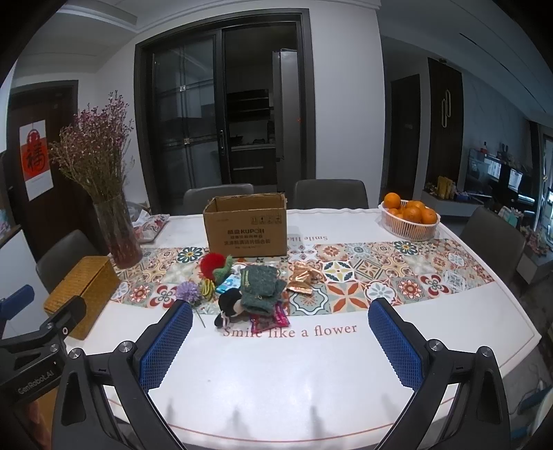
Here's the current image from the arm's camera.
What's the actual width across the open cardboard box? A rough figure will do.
approx. 23 centimeters

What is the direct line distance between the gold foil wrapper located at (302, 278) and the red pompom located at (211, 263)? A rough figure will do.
approx. 22 centimeters

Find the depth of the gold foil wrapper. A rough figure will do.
approx. 49 centimeters

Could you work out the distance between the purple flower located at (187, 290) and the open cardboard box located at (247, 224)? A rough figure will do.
approx. 24 centimeters

